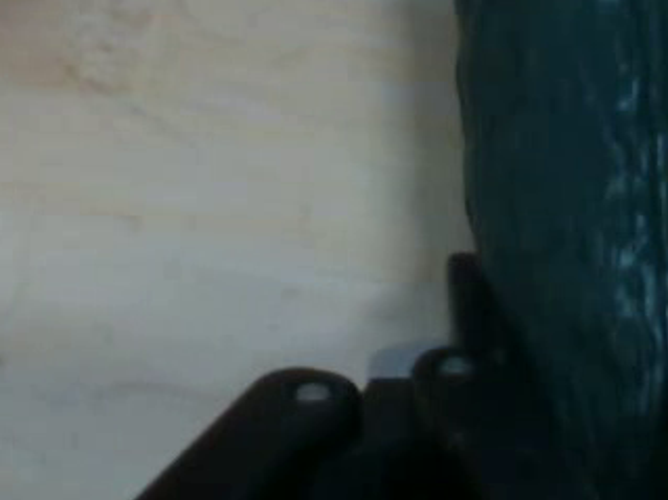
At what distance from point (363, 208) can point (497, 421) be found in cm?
7.5

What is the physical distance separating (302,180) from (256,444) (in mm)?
72

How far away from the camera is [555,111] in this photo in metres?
0.158

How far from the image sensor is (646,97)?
0.157 metres

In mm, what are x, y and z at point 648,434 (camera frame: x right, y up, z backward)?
(39, -23, -156)

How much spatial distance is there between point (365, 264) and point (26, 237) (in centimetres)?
5.3

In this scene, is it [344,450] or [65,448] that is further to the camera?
[65,448]

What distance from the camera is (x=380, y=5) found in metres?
0.205

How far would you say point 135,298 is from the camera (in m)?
0.198

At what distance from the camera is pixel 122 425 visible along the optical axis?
0.638ft

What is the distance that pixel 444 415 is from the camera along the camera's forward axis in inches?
5.21

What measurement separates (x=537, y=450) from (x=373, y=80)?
0.094 meters

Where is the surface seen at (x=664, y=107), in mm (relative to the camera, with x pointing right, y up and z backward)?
(42, 18, -158)

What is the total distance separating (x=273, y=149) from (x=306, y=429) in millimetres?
73

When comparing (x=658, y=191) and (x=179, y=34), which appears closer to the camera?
(x=658, y=191)

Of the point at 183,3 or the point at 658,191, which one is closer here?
the point at 658,191

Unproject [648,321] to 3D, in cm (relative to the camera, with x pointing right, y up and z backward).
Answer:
(3.9, -0.9, -15.6)

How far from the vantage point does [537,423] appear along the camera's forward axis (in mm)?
128

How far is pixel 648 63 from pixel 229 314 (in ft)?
0.249

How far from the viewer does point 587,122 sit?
157mm

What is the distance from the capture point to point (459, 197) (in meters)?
0.198
